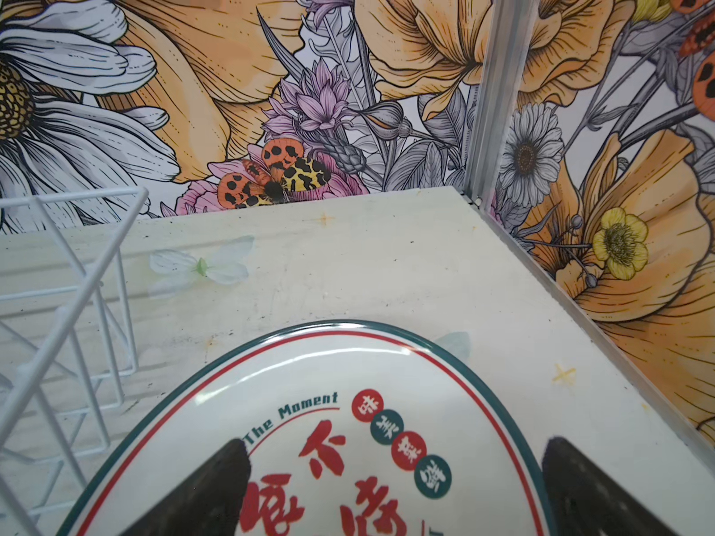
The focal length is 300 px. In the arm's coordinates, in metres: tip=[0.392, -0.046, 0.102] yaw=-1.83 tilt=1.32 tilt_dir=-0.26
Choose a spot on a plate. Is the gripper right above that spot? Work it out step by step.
Plate: pixel (329, 366)
Where the gripper would land: (391, 517)
Gap right in the picture ≈ -0.039 m
Gap up in the picture ≈ 0.072 m
Picture right, in the arm's axes = (cos(yaw), sin(yaw)) = (cos(-1.83), sin(-1.83)) = (-0.256, -0.967)
Picture up, in the arm's axes = (-sin(yaw), cos(yaw)) = (0.967, -0.256)
Move = gap right * picture right + gap up * picture up = -0.039 * (-0.256, -0.967) + 0.072 * (0.967, -0.256) = (0.080, 0.019) m
New position = tip + move = (0.392, -0.046) + (0.080, 0.019) = (0.472, -0.027) m
Length of the move = sqrt(0.080^2 + 0.019^2) = 0.082 m
Lined up (within 0.02 m)? 0.082 >= 0.02, so no
